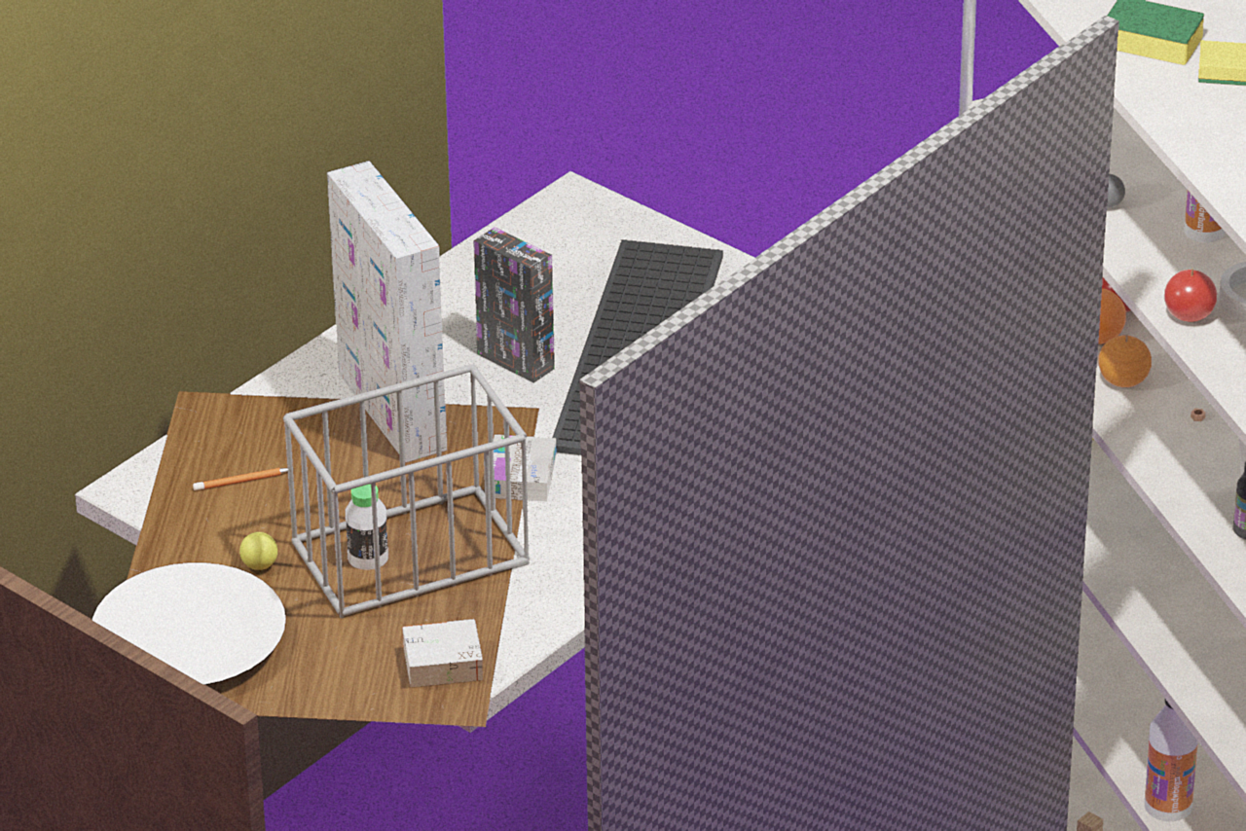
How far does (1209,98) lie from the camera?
5445 mm

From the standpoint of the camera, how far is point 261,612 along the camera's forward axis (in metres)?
5.170

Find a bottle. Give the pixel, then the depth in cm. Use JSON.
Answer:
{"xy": [364, 529], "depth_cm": 521.7}

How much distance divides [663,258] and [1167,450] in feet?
2.193

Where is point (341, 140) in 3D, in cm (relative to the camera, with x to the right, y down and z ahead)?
(-36.0, -35.1, 588.1)

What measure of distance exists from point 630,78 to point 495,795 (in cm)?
183.7

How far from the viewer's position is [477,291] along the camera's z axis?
552.5 centimetres

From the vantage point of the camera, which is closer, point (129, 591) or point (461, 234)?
point (129, 591)

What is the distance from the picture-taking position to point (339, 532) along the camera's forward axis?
16.766 ft

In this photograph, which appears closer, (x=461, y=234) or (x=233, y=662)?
(x=233, y=662)

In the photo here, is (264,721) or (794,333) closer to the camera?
(794,333)

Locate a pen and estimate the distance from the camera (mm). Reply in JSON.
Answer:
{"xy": [238, 479], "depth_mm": 5379}

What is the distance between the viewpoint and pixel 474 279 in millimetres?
5518

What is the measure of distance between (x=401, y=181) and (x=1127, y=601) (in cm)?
108.9

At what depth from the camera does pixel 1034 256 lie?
17.127 ft

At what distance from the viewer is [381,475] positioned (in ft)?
16.702

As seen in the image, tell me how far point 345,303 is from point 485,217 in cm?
202.2

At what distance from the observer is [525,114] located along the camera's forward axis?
25.294ft

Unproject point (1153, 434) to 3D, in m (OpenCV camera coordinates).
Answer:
(0.659, 0.024, 5.732)
